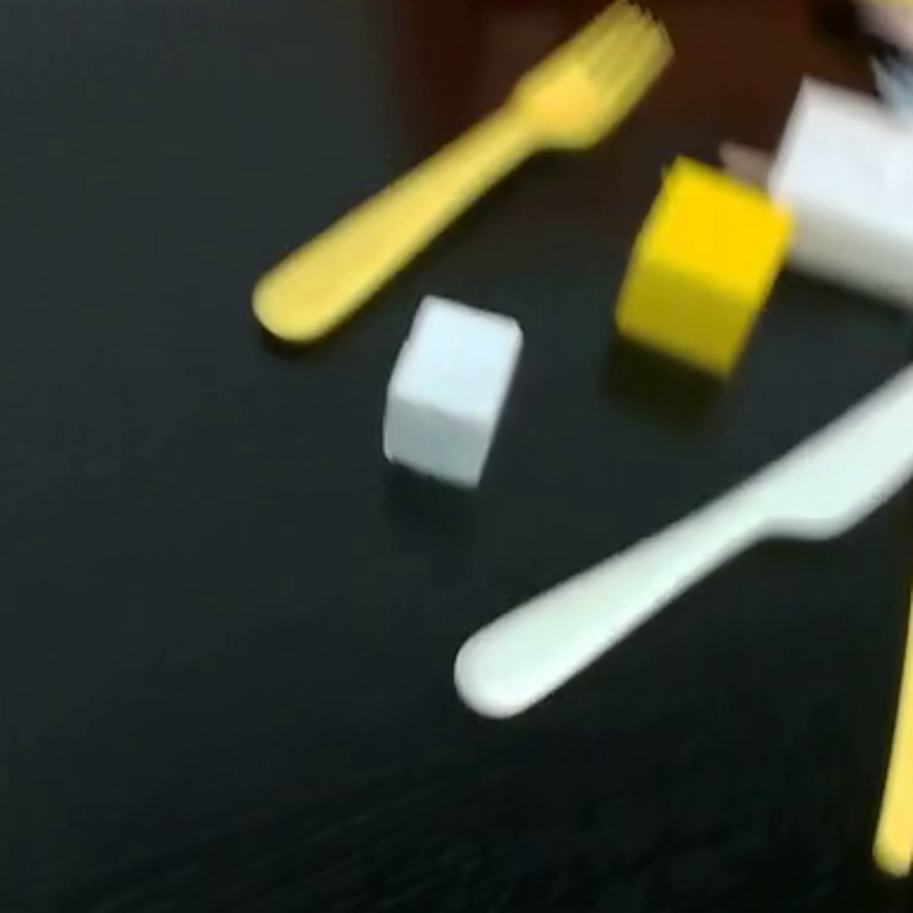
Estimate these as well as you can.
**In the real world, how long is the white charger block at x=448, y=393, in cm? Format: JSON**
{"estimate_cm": 4.4}

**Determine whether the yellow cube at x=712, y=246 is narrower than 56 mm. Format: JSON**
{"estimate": true}

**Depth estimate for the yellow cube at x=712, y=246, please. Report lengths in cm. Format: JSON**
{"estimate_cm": 38.5}

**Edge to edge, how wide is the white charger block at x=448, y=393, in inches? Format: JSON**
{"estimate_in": 1.1}

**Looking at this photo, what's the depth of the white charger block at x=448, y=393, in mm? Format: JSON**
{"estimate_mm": 360}

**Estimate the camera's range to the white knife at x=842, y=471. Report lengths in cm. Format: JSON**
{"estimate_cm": 39.0}

